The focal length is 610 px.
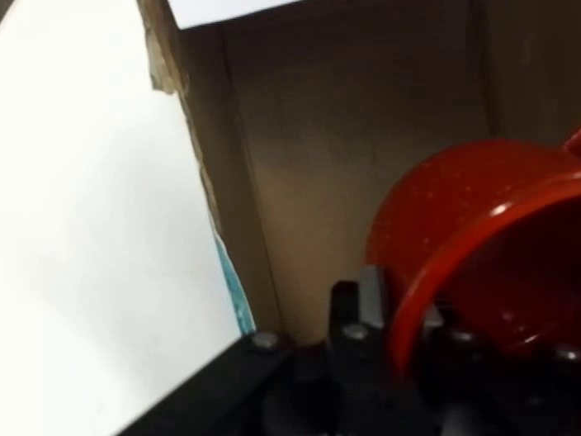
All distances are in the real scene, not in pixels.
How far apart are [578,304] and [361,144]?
185 millimetres

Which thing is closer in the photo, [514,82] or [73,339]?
[514,82]

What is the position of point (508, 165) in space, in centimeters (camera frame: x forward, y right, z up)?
(14.5, 5.1, 1.2)

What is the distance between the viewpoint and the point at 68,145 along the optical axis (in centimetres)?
37.3

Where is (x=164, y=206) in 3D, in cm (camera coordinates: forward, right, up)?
(37.7, -7.9, 0.7)

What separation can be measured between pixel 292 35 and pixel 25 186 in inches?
7.53

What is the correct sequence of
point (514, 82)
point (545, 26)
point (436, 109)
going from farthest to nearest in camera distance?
point (436, 109)
point (514, 82)
point (545, 26)

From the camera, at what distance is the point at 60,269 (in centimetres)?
38.9

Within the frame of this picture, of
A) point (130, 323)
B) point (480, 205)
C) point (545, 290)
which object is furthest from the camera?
point (130, 323)

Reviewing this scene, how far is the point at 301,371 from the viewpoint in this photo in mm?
115

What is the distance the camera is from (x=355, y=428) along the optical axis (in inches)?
3.63

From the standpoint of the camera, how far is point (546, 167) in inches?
5.21

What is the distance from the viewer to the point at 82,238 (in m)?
0.384

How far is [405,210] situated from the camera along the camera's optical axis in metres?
0.165

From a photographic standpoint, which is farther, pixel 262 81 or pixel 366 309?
pixel 262 81

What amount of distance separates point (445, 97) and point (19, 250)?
0.926ft

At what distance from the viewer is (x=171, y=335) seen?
0.394 m

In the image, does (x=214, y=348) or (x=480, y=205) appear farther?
(x=214, y=348)

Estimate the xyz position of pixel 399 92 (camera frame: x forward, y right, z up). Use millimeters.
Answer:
(356, 63, 72)

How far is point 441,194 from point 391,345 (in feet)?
0.145

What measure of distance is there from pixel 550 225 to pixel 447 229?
82 millimetres

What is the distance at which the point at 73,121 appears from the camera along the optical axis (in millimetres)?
370

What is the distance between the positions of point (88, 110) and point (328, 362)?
29.5cm
